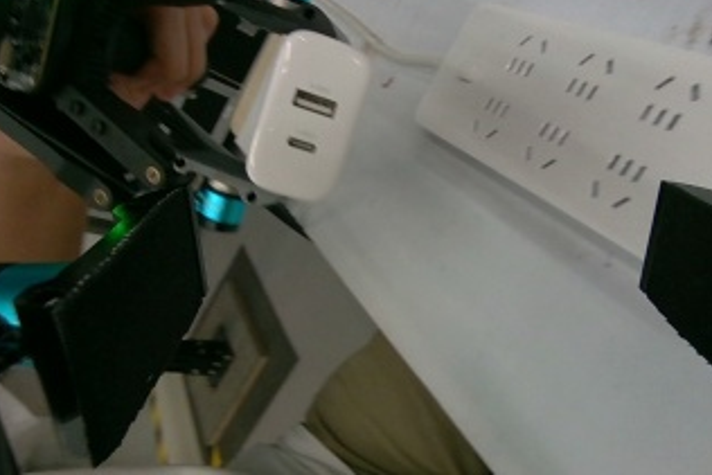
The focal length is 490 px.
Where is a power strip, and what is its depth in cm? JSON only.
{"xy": [618, 127], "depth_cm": 22.2}
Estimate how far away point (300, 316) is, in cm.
151.5
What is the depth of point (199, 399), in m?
1.845
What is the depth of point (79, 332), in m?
0.061
